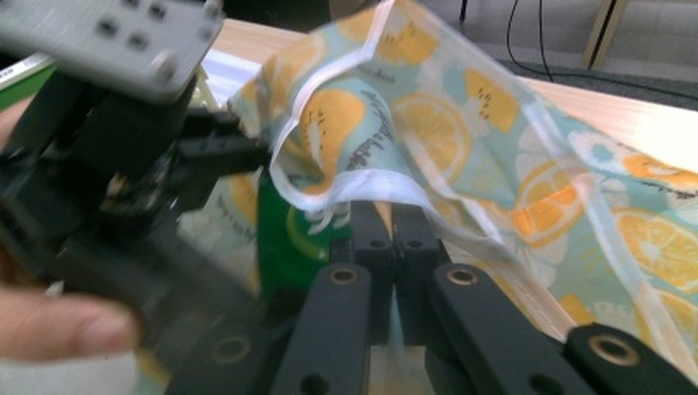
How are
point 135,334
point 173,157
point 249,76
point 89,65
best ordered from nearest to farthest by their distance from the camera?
point 89,65, point 135,334, point 173,157, point 249,76

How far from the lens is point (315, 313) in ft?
0.199

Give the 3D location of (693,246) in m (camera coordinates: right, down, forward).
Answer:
(0.180, 0.026, 0.186)

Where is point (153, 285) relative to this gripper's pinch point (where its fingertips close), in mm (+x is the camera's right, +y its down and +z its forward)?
(-71, 22, 1)

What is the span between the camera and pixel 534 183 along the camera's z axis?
0.651ft

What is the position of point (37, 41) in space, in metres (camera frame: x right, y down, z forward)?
(-0.077, -0.038, 0.088)

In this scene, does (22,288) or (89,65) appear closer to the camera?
(89,65)

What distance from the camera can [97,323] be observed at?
0.344ft

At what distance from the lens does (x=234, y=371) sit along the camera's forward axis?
5.2cm

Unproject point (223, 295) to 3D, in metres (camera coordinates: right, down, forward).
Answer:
(-0.039, 0.031, 0.111)

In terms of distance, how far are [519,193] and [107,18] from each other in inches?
7.70

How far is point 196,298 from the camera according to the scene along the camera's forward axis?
120 millimetres

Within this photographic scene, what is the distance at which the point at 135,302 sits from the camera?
11.1 centimetres

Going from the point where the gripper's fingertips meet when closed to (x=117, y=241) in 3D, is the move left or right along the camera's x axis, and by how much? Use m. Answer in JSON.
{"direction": "left", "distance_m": 0.085}

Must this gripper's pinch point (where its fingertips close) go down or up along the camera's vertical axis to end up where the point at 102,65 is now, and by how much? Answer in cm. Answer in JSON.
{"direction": "up", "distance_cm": 4.1}

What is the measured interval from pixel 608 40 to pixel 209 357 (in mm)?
1508

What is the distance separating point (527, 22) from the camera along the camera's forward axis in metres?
1.473

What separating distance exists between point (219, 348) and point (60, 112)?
0.268 feet

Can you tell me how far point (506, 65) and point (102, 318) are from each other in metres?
1.507

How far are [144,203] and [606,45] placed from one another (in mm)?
1487

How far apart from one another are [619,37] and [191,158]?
166.6 cm

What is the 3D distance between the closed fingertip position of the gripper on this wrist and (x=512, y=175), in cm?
12.0

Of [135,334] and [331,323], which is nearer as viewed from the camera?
[331,323]

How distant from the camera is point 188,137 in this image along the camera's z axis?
164 millimetres

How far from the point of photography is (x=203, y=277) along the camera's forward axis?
4.80 inches

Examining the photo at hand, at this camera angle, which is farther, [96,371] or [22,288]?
[96,371]

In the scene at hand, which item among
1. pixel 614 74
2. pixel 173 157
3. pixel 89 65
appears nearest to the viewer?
pixel 89 65
